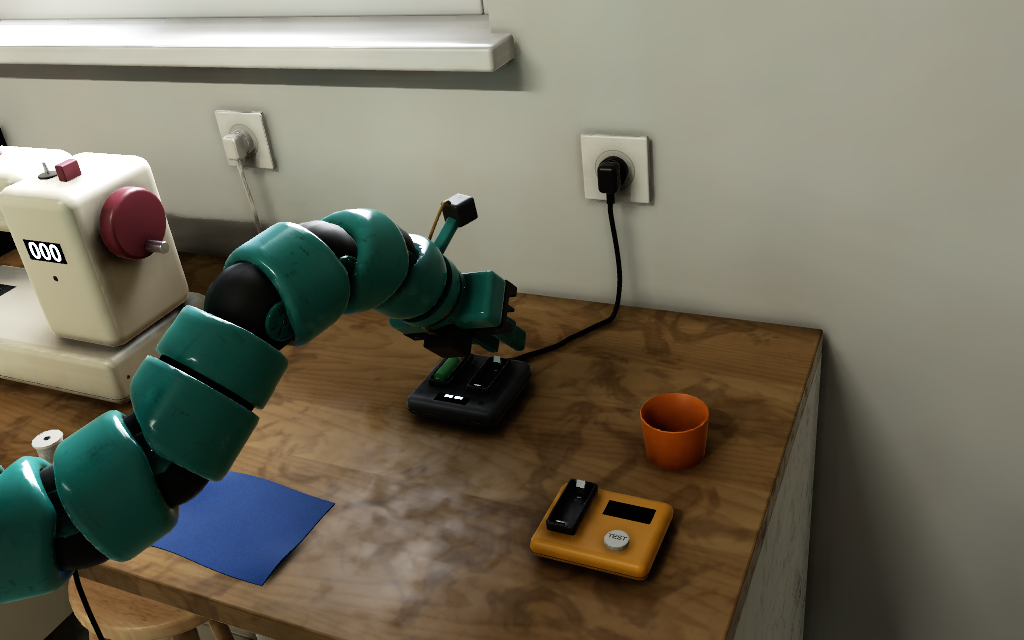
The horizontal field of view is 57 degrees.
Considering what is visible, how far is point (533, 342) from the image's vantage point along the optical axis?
1.176 metres

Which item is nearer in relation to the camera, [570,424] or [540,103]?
[570,424]

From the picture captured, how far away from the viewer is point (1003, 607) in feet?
4.019

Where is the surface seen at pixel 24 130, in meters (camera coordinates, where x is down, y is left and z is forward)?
(-0.312, 0.803, 1.555)

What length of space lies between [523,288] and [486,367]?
0.238m

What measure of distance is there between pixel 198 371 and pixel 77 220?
1.631 feet

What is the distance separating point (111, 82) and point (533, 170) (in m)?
0.690

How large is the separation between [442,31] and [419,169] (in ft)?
0.623

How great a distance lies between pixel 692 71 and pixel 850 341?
14.67 inches

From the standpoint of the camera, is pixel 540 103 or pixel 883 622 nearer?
pixel 540 103

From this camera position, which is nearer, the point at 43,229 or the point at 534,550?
the point at 534,550

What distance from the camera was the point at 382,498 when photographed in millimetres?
948

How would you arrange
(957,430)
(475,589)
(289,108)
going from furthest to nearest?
1. (289,108)
2. (957,430)
3. (475,589)

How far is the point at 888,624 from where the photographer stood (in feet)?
4.326

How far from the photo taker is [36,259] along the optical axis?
1092 mm

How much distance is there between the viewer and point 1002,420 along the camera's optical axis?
43.15 inches

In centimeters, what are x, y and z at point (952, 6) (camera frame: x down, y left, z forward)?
(-30.1, -42.2, 90.6)

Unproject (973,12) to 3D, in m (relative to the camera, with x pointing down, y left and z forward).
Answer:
(-0.293, -0.440, 0.901)

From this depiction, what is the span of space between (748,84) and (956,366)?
0.405 metres

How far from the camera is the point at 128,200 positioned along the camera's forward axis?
1.072 metres

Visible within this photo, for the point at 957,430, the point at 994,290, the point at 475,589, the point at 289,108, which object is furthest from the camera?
the point at 289,108

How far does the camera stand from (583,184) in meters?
1.170

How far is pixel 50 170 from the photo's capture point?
1.108m
